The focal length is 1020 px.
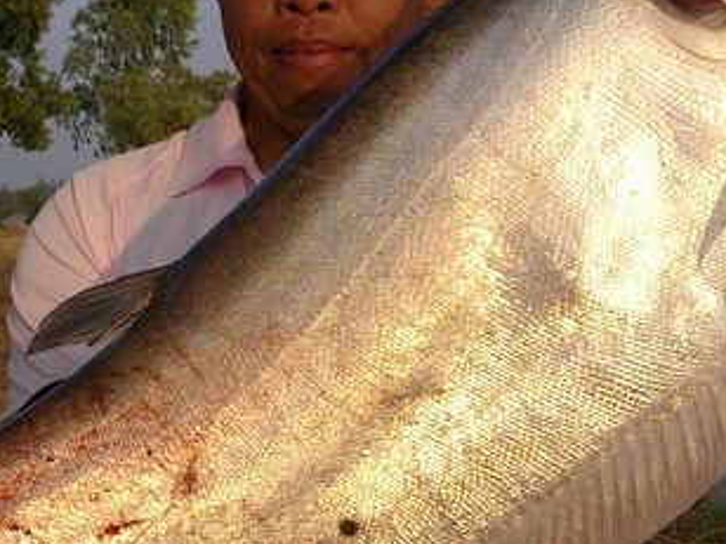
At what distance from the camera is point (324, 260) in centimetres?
157

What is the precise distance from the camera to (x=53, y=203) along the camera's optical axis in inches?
113

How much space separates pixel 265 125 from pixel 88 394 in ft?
4.87

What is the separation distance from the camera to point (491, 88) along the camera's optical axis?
1.58m

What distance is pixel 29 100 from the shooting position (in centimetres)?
3292

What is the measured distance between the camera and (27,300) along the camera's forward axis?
2.70 metres

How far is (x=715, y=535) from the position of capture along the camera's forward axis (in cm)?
586

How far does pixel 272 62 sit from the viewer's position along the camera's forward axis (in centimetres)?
272

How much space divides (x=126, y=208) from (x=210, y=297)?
1295 mm

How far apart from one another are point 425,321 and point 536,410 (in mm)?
206

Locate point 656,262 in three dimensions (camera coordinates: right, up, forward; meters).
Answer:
(0.43, 0.01, 1.55)

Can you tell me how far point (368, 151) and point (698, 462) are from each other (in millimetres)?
676

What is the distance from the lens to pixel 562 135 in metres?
1.56

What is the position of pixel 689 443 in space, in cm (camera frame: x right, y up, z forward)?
(48, -25, 156)

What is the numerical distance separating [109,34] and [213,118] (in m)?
34.8

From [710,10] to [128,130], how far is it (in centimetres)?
3385

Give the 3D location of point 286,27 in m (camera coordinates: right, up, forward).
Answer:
(-0.20, 0.64, 2.65)

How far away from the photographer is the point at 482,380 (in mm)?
1536
